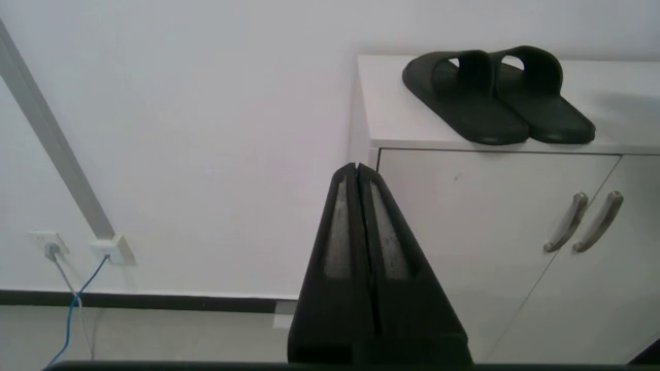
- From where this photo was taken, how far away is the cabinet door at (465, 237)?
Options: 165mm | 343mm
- 343mm
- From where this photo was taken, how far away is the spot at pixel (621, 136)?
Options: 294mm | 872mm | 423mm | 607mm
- 294mm
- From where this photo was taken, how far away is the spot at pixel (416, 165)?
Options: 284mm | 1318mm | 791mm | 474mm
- 284mm
